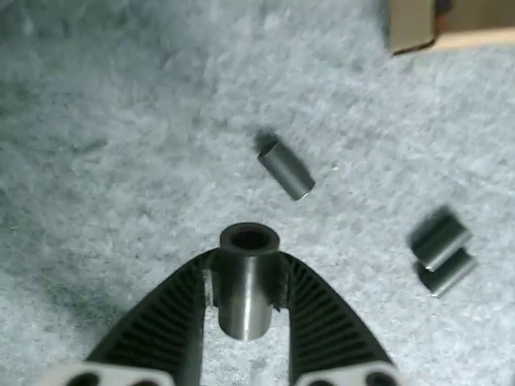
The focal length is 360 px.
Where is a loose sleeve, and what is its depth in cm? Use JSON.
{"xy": [286, 170], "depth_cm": 20.6}
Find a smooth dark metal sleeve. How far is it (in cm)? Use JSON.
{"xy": [245, 290], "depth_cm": 11.1}
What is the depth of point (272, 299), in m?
0.12
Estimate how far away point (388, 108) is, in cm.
21.2
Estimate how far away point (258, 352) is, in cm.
25.7
